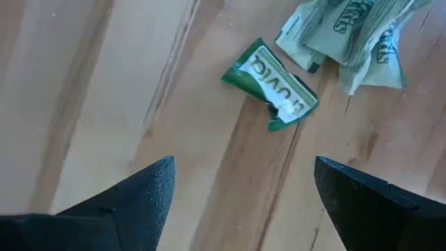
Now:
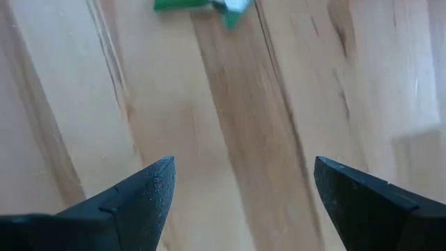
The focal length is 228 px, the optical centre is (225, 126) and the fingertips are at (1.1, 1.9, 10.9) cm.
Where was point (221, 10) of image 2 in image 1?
[271, 112]
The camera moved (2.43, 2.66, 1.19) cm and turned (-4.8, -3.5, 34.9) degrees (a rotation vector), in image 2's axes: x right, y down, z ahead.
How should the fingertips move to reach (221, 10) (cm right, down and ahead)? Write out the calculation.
Same point in image 1: (271, 112)
Lens distortion: small
Corrected for the turn = (271, 112) rotated by (4.8, 3.5, -34.9) degrees = (263, 65)
Parallax in y = 65 - 10 = 55 px
Pixels from centre = 65 - 126 = -61 px
Depth = (focal length * move down - pixels from centre * move ahead) / parallax = (228 * 2.66 - (-61) * 1.19) / 55 = (606.48 - (-72.59)) / 55 = 679.07 / 55 = 12.3 cm
Right of the camera = (x - centre x) * depth / focal length = (221 - 225) * 12.3 / 228 = -0.2 cm
Down from the camera = (y - centre y) * depth / focal length = (10 - 126) * 12.3 / 228 = -6.3 cm
From the fingertips = (right, down, depth) - fingertips = (-0.2, -6.3, 12.3) - (1.1, 1.9, 10.9) = (-1.3, -8.2, 1.4) cm
Is that point where the fingertips would close? no
